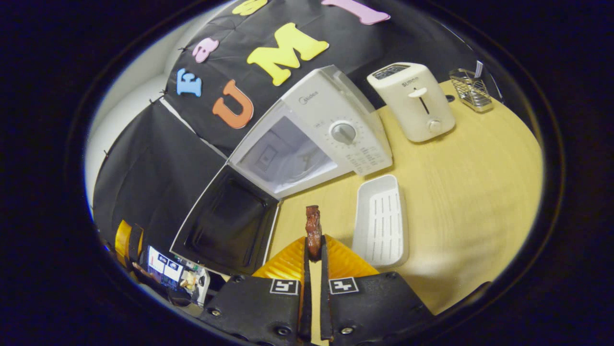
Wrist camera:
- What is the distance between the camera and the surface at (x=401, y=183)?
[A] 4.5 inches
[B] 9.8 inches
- B
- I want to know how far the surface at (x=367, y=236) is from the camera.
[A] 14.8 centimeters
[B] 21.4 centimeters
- B
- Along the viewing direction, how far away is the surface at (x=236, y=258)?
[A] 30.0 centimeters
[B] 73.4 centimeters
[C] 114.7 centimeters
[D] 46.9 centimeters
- A
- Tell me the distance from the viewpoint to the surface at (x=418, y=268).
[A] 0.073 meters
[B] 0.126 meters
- B
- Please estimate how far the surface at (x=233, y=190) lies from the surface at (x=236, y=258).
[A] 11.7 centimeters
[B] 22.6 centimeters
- B
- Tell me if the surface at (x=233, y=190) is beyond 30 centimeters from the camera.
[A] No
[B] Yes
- B
